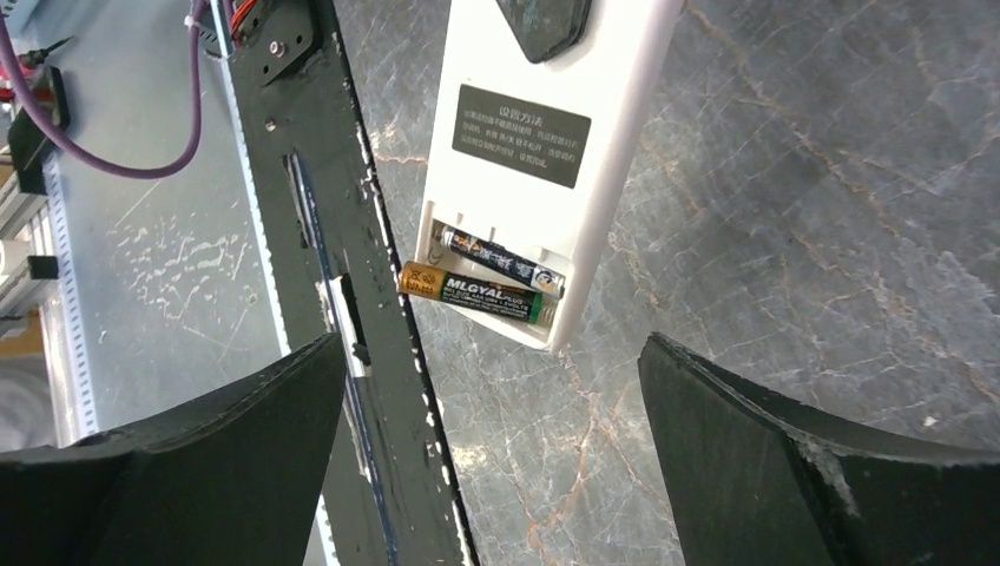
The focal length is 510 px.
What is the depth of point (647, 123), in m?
0.24
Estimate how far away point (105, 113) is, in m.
0.53
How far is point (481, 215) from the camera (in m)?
0.14
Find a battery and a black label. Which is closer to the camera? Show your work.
Battery: at (477, 250), depth ≈ 14.7 cm
Black label: at (515, 132), depth ≈ 12.5 cm
Depths: 12.5 < 14.7
Closer: black label
